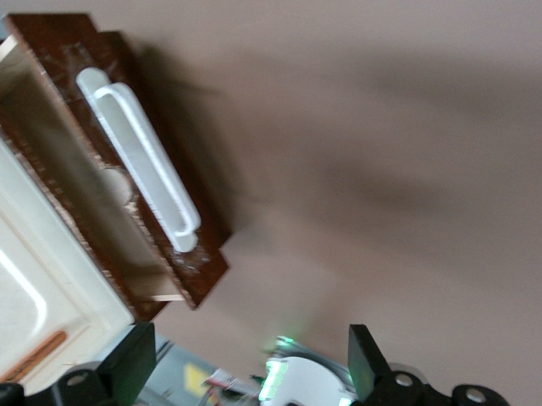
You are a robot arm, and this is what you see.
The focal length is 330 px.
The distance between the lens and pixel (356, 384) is 13 cm.
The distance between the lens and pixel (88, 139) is 31 cm.
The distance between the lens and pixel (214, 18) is 39 cm.
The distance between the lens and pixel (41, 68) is 29 cm.
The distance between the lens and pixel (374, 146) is 38 cm.
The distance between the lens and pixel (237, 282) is 66 cm.
